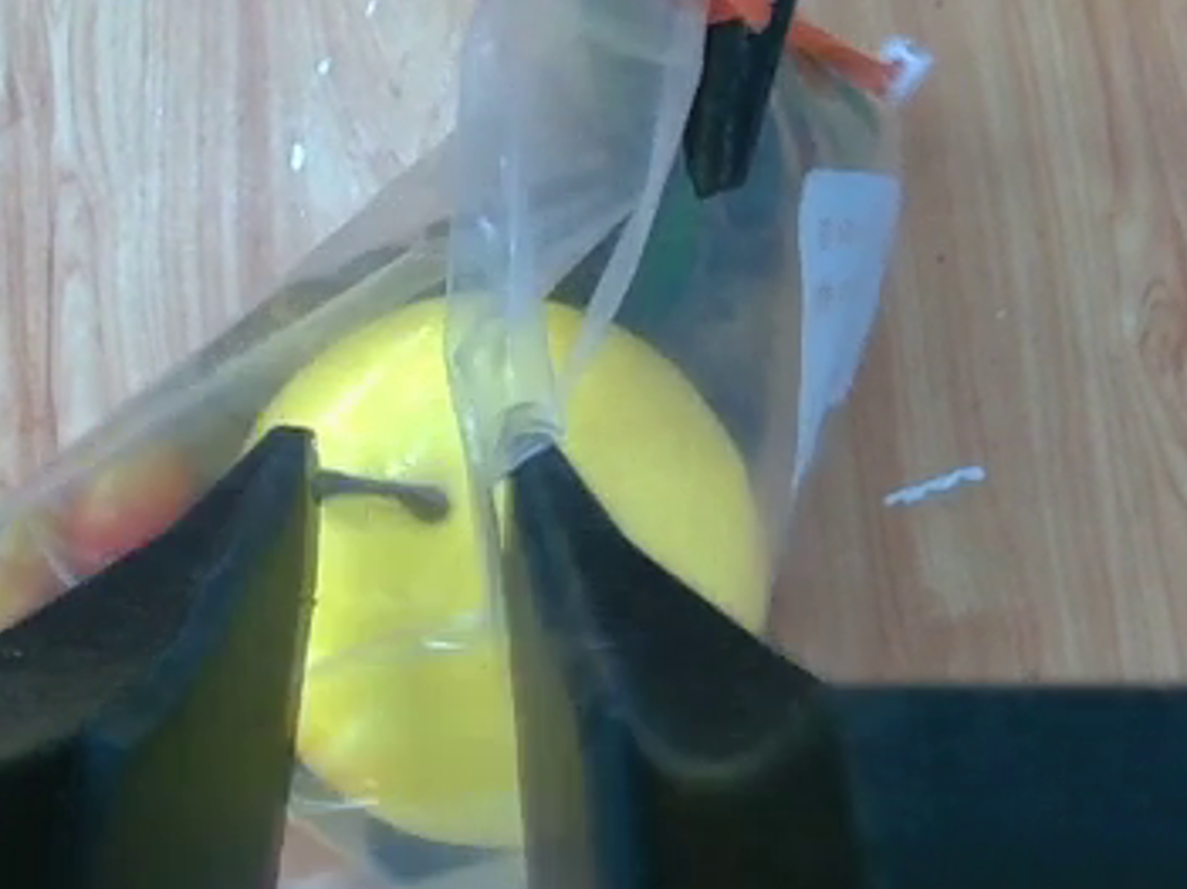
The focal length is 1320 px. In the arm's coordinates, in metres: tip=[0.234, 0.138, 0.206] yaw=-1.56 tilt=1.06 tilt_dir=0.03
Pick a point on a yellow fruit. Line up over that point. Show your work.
Yellow fruit: pixel (410, 735)
Where the gripper would land: (421, 482)
Gap right in the image ≈ -0.001 m
Gap up in the image ≈ -0.033 m
Image right, in the arm's axes = (cos(yaw), sin(yaw)) = (cos(-1.56), sin(-1.56)) = (0.011, -1.000)
Image up, in the arm's axes = (-sin(yaw), cos(yaw)) = (1.000, 0.011)
Move = gap right * image right + gap up * image up = -0.001 * (0.011, -1.000) + (-0.033) * (1.000, 0.011) = (-0.033, 0.001) m
New position = tip + move = (0.234, 0.138) + (-0.033, 0.001) = (0.201, 0.139) m
Length of the move = sqrt((-0.033)^2 + 0.001^2) = 0.033 m
Lined up to begin with (within 0.02 m)? 0.033 >= 0.02, so no
